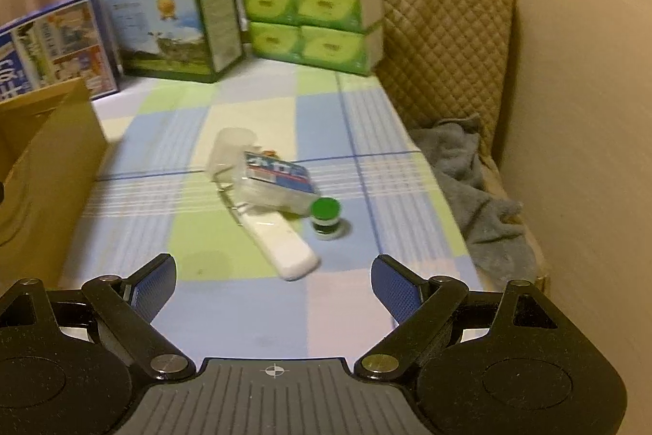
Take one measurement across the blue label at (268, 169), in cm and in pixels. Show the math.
Actual size ≈ 7.3 cm
Opposite edges: (246, 163), (310, 181)
Apparent size = sqrt((310 - 246)^2 + (181 - 163)^2) = 66 px
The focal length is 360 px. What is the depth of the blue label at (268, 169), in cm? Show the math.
Distance = focal length * actual size / apparent size = 360 * 7.3 / 66 = 39.8 cm
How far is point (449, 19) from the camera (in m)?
0.707
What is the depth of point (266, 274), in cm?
34.0
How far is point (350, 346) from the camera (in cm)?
26.9
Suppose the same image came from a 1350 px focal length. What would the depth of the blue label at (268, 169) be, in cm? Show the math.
Distance = focal length * actual size / apparent size = 1350 * 7.3 / 66 = 149.3 cm
